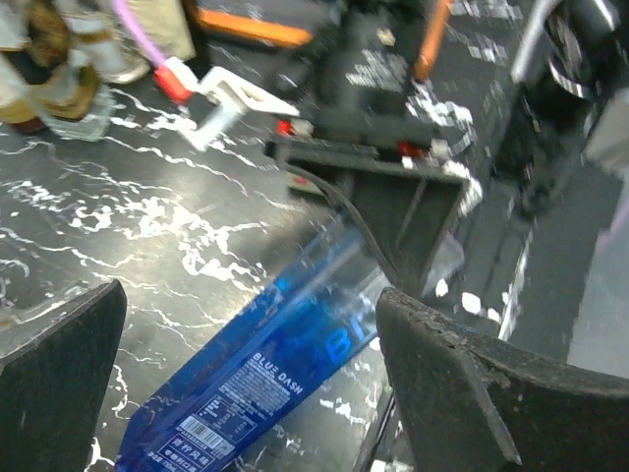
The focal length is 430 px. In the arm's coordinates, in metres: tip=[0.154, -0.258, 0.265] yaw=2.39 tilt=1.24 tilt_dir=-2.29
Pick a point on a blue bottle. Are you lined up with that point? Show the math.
Blue bottle: at (297, 333)
Spot straight below the gripper: (264, 340)
Error right in the picture ≈ 0.021 m
Error up in the picture ≈ 0.004 m
Picture right, in the arm's axes = (cos(yaw), sin(yaw)) = (cos(2.39), sin(2.39)) = (-0.731, 0.683)
Picture up, in the arm's axes = (-sin(yaw), cos(yaw)) = (-0.683, -0.731)
Move = error right * picture right + error up * picture up = 0.021 * (-0.731, 0.683) + 0.004 * (-0.683, -0.731) = (-0.018, 0.011) m
New position = tip + move = (0.154, -0.258) + (-0.018, 0.011) = (0.136, -0.247) m
Length of the move = sqrt((-0.018)^2 + 0.011^2) = 0.021 m
Lined up (within 0.02 m)? 0.021 >= 0.02, so no
